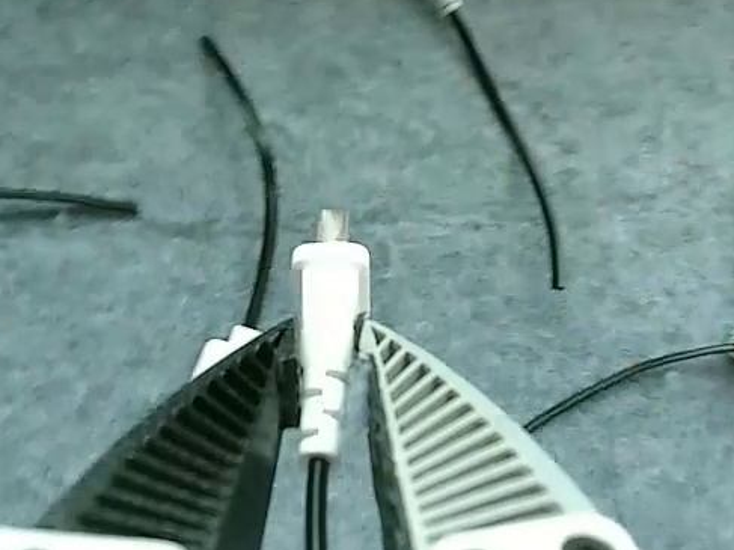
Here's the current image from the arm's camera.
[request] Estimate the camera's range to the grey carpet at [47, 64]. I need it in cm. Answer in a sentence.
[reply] The grey carpet at [47, 64] is at a depth of 26.2 centimeters.
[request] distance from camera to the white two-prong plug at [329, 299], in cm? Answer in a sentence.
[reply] From the viewpoint of this photo, the white two-prong plug at [329, 299] is 13.0 centimeters away.
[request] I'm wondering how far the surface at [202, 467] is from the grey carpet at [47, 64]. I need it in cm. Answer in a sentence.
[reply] The direct distance between the grey carpet at [47, 64] and the surface at [202, 467] works out to 22.6 centimeters.
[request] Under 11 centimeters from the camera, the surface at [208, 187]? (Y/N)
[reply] N.
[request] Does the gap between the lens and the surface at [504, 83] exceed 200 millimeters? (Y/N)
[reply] Y.
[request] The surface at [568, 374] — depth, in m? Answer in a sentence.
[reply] In this image, the depth of the surface at [568, 374] is roughly 0.292 meters.
